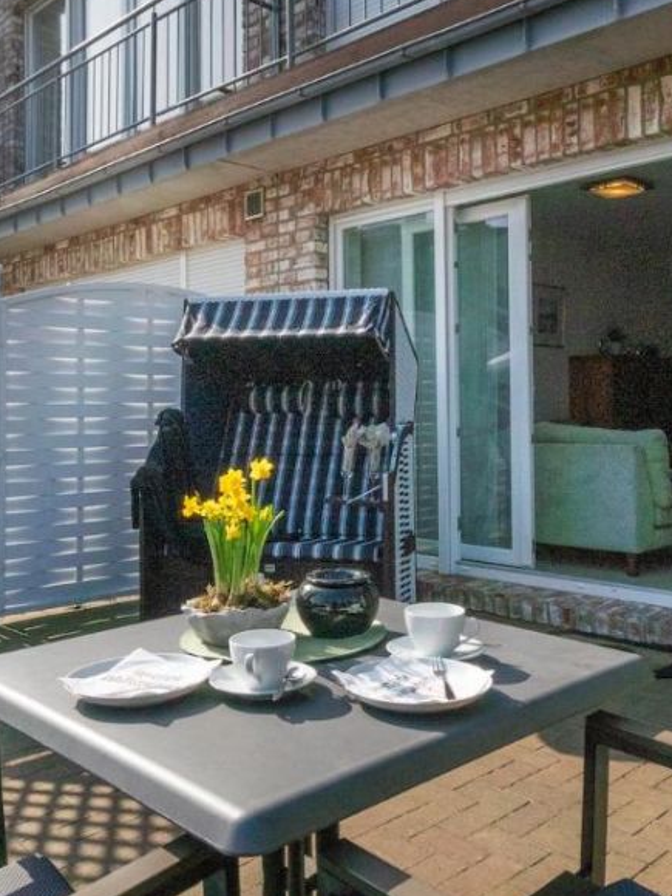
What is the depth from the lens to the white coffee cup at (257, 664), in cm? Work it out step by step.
Edge pixels: (228, 647), (295, 647)
Actual size across the line of sight ≈ 10.8 cm
Size in the image = 295 - 228 = 67 px
Focal length ≈ 940 px
Depth = focal length · actual size / size in the image = 940 · 10.8 / 67 = 151.5 cm
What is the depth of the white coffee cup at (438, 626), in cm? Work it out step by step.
Edge pixels: (404, 625), (465, 625)
Actual size across the line of sight ≈ 11.0 cm
Size in the image = 465 - 404 = 61 px
Depth = focal length · actual size / size in the image = 940 · 11.0 / 61 = 169.5 cm
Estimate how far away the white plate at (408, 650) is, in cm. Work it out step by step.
Edge pixels: (384, 647), (484, 648)
Actual size across the line of sight ≈ 18.5 cm
Size in the image = √((484 - 384)² + (648 - 647)²) = 100 px
Depth = focal length · actual size / size in the image = 940 · 18.5 / 100 = 173.9 cm
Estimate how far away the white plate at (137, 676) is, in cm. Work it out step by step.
Edge pixels: (67, 692), (213, 663)
Actual size across the line of sight ≈ 24.1 cm
Size in the image = √((213 - 67)² + (692 - 663)²) = 149 px
Depth = focal length · actual size / size in the image = 940 · 24.1 / 149 = 152.0 cm
